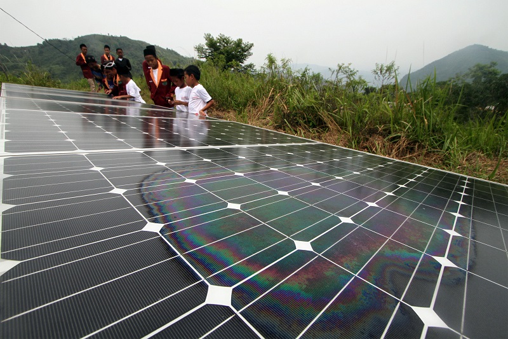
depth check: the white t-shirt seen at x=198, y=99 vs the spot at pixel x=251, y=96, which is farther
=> spot at pixel x=251, y=96
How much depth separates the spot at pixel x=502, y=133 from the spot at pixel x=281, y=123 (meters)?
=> 1.2
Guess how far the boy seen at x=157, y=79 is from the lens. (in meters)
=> 4.8
